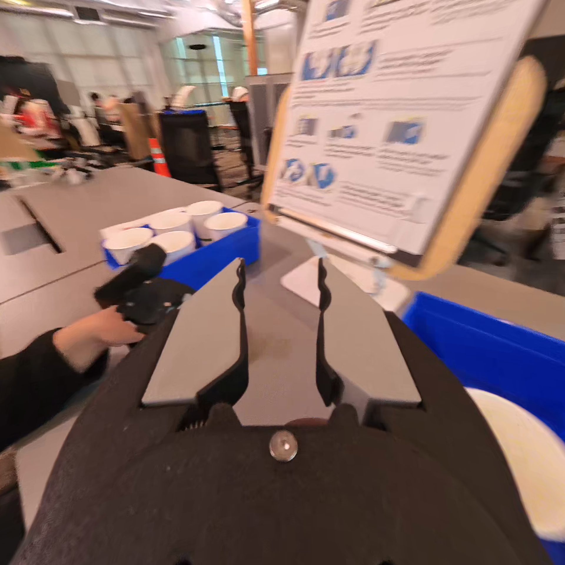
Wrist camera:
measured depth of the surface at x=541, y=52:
168.1 centimetres.
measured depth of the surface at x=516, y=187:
138.4 centimetres.
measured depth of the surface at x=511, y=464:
16.9 centimetres.
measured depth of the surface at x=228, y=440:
5.0 centimetres.
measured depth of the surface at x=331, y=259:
57.9 centimetres.
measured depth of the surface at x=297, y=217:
41.1 centimetres.
